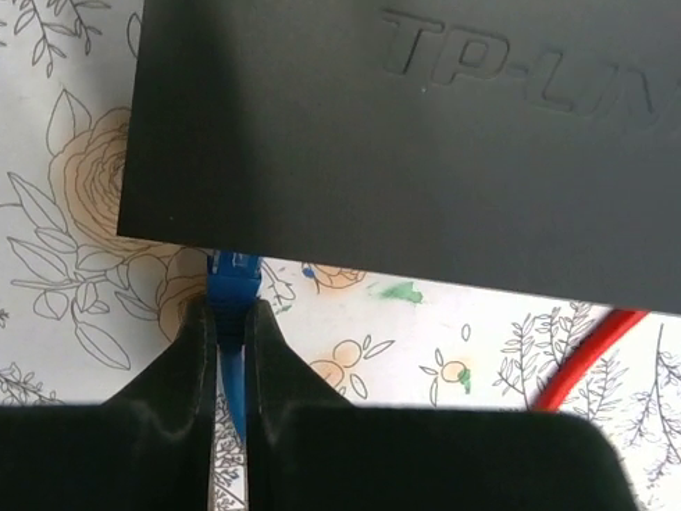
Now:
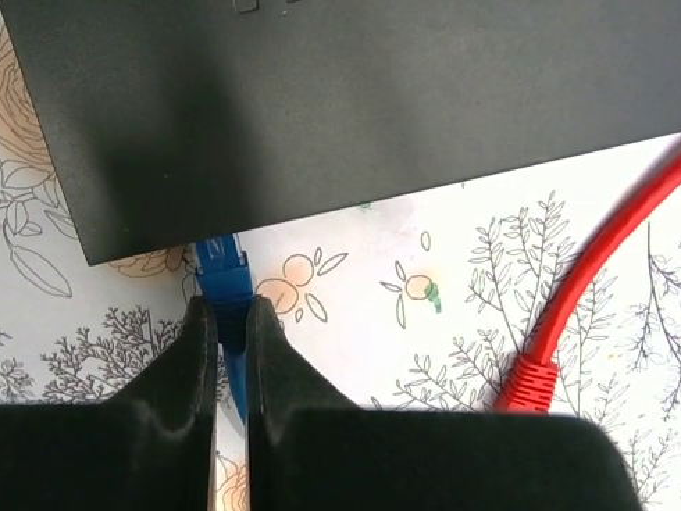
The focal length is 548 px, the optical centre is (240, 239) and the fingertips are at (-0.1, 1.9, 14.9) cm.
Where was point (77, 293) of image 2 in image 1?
[135, 367]
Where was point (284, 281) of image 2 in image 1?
[333, 362]
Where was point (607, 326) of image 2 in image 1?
[612, 409]
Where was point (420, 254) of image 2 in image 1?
[459, 343]
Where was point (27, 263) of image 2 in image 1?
[90, 338]
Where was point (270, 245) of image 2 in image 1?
[325, 330]
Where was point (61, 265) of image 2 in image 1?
[124, 342]
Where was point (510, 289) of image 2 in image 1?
[534, 376]
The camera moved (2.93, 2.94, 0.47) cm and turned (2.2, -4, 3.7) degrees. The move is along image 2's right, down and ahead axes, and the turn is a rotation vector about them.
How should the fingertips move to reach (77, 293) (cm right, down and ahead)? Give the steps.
Same point in image 1: (135, 367)
Lens distortion: small
With the camera's turn undone = (135, 367) rotated by (-2.2, 4, -3.7) degrees = (182, 393)
Disparity in x = 182 - 77 = 105 px
Pixels from centre = 182 - 240 = -58 px
Depth = (focal length × move right - pixels from centre × move ahead) / disparity = (548 × 2.93 - (-58) × 0.47) / 105 = (1605.64 - (-27.26)) / 105 = 1632.9 / 105 = 15.6 cm
Right of the camera = (x - centre x) × depth / focal length = (77 - 240) × 15.6 / 548 = -4.6 cm
Down from the camera = (y - centre y) × depth / focal length = (293 - 239) × 15.6 / 548 = 1.5 cm
From the fingertips = (right, down, depth) - fingertips = (-4.6, 1.5, 15.6) - (-0.1, 1.9, 14.9) = (-4.5, -0.4, 0.7) cm
Between the fingers? maybe
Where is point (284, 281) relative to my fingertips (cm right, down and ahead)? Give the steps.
Same point in image 1: (333, 362)
Lens distortion: small
With the camera's turn undone = (333, 362) rotated by (-2.2, 4, -3.7) degrees = (383, 379)
Disparity in x = 383 - 284 = 99 px
Pixels from centre = 383 - 240 = 143 px
Depth = (focal length × move right - pixels from centre × move ahead) / disparity = (548 × 2.93 - 143 × 0.47) / 99 = (1605.64 - 67.21) / 99 = 1538.43 / 99 = 15.5 cm
Right of the camera = (x - centre x) × depth / focal length = (284 - 240) × 15.5 / 548 = 1.2 cm
Down from the camera = (y - centre y) × depth / focal length = (281 - 239) × 15.5 / 548 = 1.2 cm
From the fingertips = (right, down, depth) - fingertips = (1.2, 1.2, 15.5) - (-0.1, 1.9, 14.9) = (1.3, -0.7, 0.6) cm
Between the fingers? maybe
